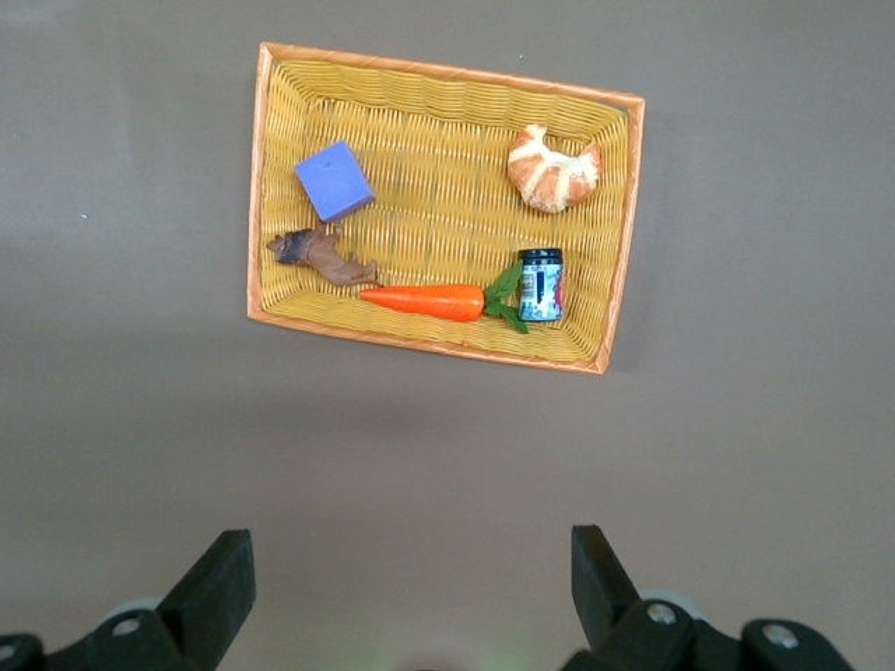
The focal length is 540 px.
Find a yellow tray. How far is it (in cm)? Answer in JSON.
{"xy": [430, 132], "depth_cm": 61.0}
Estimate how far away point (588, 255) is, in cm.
61.3
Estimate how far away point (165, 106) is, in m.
0.621
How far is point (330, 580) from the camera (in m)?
0.697
